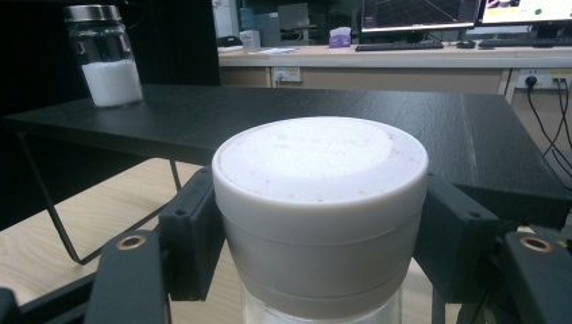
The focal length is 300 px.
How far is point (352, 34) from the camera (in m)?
1.92
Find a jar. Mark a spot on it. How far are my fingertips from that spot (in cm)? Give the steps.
Where the fingertips would meet: at (308, 179), depth ~ 11.2 cm
Jar: at (93, 23), depth ~ 28.6 cm
Ahead = object depth - fingertip depth = 28.6 - 11.2 = 17.4 cm
Right of the fingertips ~ -19.7 cm
Down from the fingertips ~ -14.2 cm
Distance = sqrt(ahead**2 + right**2 + down**2) = sqrt(17.4**2 + (-19.7)**2 + (-14.2)**2) = 29.9 cm
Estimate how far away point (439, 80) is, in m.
1.37
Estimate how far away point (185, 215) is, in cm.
6.9
